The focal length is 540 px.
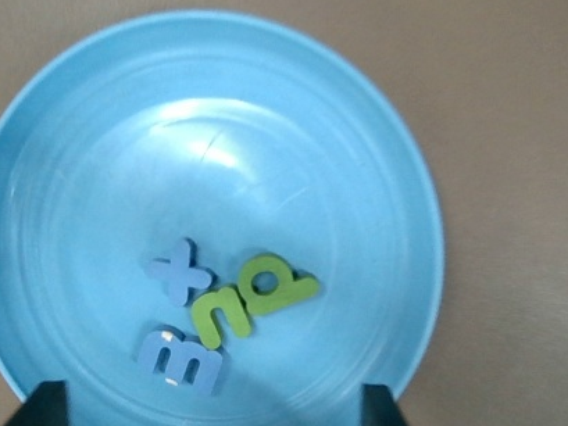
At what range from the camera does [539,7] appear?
0.229 m

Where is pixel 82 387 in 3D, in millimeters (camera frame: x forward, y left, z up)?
(237, 91, -79)

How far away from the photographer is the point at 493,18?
0.754 ft

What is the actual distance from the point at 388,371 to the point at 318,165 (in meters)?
0.090

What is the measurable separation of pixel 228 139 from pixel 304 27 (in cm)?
5.8

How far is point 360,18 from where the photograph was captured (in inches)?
9.12

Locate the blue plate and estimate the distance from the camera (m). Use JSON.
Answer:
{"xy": [75, 124], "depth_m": 0.227}

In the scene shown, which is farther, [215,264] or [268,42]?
[215,264]

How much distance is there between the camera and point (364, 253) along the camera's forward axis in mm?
231

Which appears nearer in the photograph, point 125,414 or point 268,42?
point 268,42

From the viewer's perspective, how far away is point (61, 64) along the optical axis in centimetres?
21.3

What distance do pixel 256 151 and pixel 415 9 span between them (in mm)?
90

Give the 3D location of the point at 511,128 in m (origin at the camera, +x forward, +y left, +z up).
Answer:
(0.233, -0.096, 0.036)

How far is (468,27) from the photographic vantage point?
230 millimetres

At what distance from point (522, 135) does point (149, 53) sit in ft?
0.527

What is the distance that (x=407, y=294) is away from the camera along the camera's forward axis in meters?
0.223

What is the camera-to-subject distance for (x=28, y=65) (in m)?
0.238
